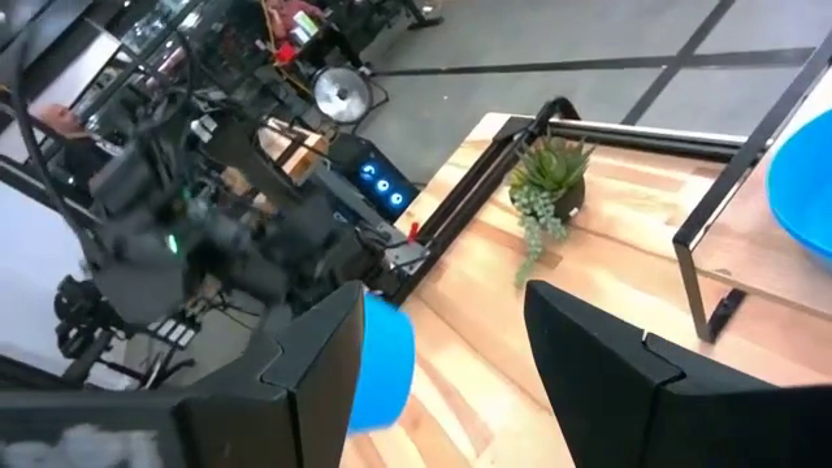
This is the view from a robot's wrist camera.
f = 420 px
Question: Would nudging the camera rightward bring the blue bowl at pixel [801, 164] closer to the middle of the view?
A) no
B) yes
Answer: B) yes

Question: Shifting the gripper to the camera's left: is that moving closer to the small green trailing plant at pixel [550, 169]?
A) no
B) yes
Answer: A) no

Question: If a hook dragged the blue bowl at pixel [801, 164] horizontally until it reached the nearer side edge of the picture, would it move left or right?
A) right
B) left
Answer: A) right

